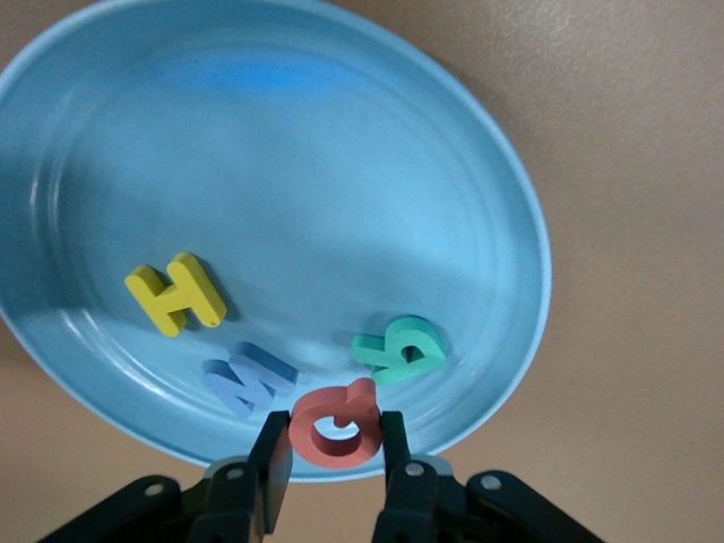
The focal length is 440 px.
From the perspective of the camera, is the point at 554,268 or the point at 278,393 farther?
the point at 278,393

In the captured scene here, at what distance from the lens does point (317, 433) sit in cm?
15.9

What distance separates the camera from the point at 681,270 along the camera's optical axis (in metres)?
0.160

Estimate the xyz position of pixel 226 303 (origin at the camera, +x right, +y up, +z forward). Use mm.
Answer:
(-57, -13, 180)

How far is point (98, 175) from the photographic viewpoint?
0.152 metres

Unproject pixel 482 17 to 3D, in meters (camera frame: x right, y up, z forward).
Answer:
(0.033, 0.072, 0.123)

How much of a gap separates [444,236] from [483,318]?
3.7cm

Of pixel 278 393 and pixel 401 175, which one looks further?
pixel 278 393

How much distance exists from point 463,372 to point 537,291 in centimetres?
5.4

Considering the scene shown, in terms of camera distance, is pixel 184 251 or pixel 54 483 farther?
pixel 54 483

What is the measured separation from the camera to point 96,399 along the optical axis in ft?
0.617

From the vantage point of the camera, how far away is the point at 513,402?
201 millimetres

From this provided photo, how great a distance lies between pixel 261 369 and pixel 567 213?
135 mm

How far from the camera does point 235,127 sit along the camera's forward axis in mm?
141

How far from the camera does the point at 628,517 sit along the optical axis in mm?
242

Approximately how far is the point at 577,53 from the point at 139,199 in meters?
0.151

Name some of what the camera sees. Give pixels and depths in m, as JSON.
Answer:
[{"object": "blue plate", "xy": [318, 170], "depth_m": 0.147}]

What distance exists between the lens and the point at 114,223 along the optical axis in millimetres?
163
